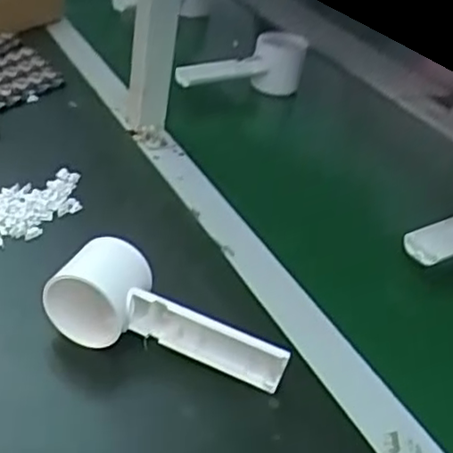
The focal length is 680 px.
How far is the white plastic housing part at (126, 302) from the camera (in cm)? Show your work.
Endpoints: (72, 257), (272, 394)
Physical span ~ 15.9 cm
Span in the image = sqrt((272 - 72)**2 + (394 - 257)**2) = 242 px
Distance = focal length * physical span / span in the image = 680 * 15.9 / 242 = 44.7 cm
